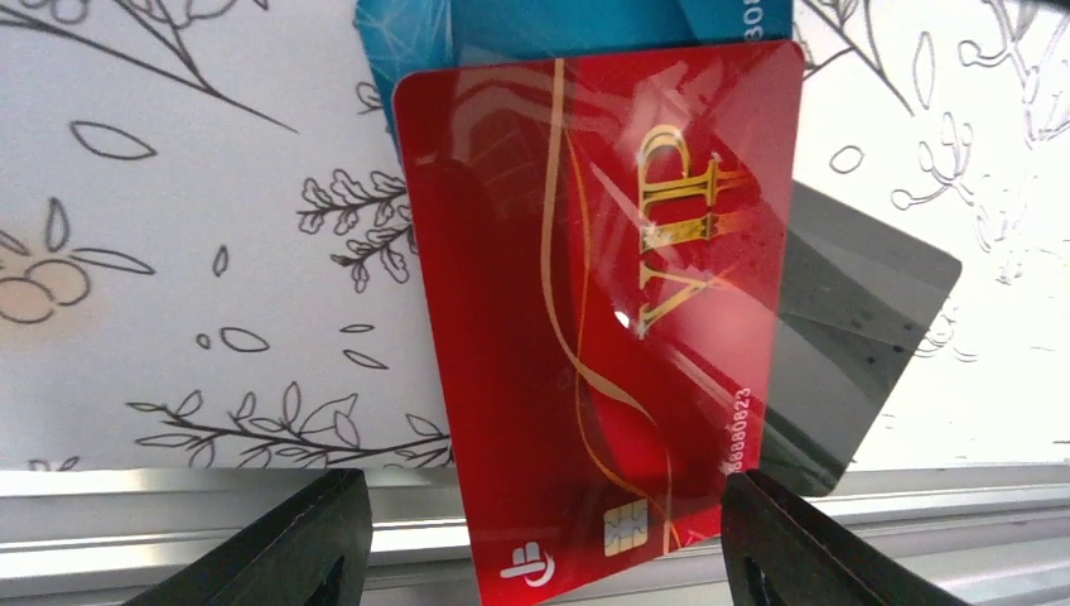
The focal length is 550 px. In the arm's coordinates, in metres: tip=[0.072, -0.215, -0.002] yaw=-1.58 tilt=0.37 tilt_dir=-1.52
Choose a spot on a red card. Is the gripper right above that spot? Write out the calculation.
Red card: pixel (599, 164)
Spot straight below the gripper: (547, 499)
Gap right in the picture ~ 0.005 m
Gap up in the picture ~ 0.058 m
Picture right, in the arm's axes = (cos(yaw), sin(yaw)) = (cos(-1.58), sin(-1.58)) = (-0.009, -1.000)
Picture up, in the arm's axes = (-sin(yaw), cos(yaw)) = (1.000, -0.009)
Move = gap right * picture right + gap up * picture up = 0.005 * (-0.009, -1.000) + 0.058 * (1.000, -0.009) = (0.058, -0.006) m
Goal = tip + move = (0.072, -0.215) + (0.058, -0.006) = (0.130, -0.221) m
Distance to move = sqrt(0.058**2 + (-0.006)**2) = 0.058 m
Lined up (within 0.02 m)? 0.058 >= 0.02, so no
